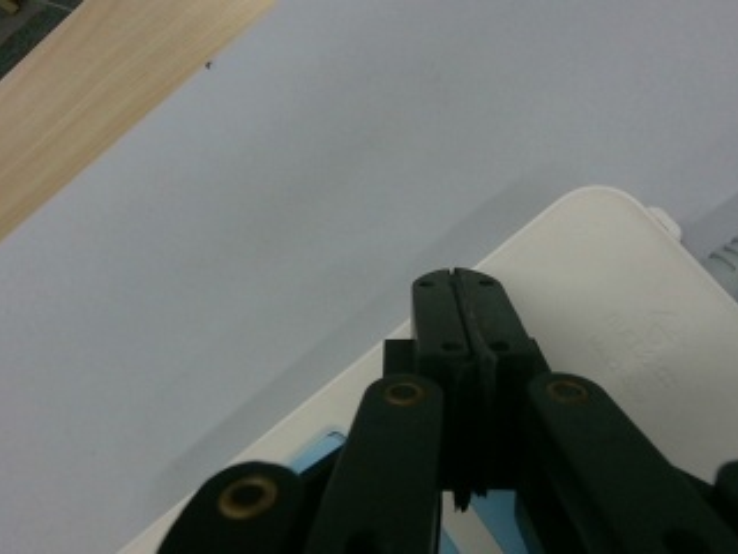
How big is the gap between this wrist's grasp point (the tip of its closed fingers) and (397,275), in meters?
0.039

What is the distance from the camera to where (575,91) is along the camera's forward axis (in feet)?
0.455

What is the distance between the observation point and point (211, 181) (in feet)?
0.588

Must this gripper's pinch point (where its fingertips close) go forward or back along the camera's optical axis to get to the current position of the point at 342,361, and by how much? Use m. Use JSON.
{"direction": "forward", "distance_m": 0.039}

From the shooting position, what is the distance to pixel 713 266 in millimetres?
102

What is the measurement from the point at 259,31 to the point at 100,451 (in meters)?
0.156

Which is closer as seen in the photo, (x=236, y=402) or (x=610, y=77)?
(x=610, y=77)

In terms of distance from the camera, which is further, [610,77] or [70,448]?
[70,448]

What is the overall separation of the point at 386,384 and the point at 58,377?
163mm

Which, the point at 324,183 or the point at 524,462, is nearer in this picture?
the point at 524,462

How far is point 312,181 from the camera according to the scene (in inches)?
6.49

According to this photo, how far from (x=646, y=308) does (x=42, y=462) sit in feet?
0.660

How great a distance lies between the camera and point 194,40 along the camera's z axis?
22.2 cm

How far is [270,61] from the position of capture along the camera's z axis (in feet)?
0.586

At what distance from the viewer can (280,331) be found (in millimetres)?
160

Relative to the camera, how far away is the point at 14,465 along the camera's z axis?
7.46 inches

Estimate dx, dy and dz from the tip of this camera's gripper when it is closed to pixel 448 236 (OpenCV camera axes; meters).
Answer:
(0.004, -0.019, 0.033)

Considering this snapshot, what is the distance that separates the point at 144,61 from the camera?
0.230 m

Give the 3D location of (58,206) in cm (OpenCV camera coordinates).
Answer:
(-11.9, -2.7, 20.3)

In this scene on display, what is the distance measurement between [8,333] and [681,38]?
0.817ft

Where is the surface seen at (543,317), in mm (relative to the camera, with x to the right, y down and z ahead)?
(37, 9, 104)

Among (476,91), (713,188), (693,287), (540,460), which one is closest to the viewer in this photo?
(540,460)

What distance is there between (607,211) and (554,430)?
6.0cm

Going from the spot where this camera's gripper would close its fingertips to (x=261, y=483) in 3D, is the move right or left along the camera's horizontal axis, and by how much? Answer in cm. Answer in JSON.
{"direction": "left", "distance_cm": 3.2}

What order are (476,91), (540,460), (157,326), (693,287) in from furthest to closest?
(157,326), (476,91), (693,287), (540,460)

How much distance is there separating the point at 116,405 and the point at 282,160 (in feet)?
0.331

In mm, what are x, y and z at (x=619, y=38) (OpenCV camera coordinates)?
(71, -68, 136)
